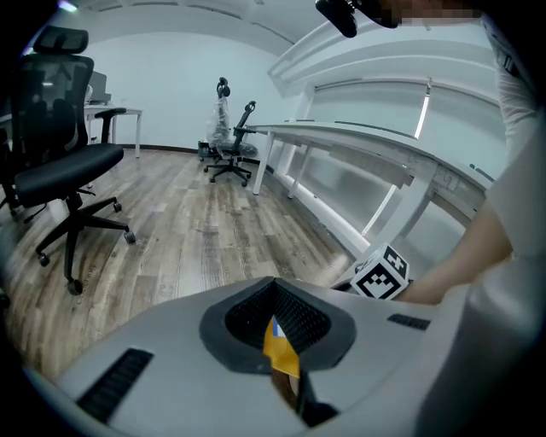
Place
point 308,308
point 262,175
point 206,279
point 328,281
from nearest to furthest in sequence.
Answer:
1. point 308,308
2. point 206,279
3. point 328,281
4. point 262,175

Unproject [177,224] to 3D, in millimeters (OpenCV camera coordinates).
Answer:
(-593, 58, 701)

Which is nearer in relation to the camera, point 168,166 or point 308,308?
point 308,308

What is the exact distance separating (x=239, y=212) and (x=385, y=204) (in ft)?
4.274

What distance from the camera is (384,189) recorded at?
960 millimetres

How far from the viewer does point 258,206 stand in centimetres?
121.7

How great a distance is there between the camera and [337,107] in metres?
1.334

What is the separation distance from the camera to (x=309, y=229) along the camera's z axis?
115.0 cm

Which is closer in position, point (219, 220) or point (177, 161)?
point (219, 220)

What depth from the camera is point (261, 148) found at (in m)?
2.607

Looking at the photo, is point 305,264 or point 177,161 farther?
point 177,161

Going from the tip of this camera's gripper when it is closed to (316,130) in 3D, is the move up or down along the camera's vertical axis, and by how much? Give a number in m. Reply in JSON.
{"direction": "up", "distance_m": 0.494}

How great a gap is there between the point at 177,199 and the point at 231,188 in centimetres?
60.2

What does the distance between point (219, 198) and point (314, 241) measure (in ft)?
2.987

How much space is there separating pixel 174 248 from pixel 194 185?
832mm

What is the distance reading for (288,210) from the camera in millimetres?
1348

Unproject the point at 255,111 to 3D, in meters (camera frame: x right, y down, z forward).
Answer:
(-0.348, -2.114, 2.182)

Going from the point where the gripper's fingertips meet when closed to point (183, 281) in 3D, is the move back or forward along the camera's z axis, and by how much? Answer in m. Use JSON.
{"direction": "forward", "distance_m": 0.346}

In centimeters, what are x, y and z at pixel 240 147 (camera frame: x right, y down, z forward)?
(-35.9, -75.8, 130.6)

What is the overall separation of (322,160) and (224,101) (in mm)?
1411

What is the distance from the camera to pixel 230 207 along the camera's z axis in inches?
41.37

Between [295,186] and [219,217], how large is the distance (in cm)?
105.2

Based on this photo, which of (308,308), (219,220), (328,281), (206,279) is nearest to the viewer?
(308,308)

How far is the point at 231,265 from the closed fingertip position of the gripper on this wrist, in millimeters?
584

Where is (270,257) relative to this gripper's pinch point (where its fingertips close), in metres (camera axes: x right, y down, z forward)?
(-0.019, 0.193, 0.629)

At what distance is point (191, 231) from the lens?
0.699m

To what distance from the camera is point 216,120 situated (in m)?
1.101
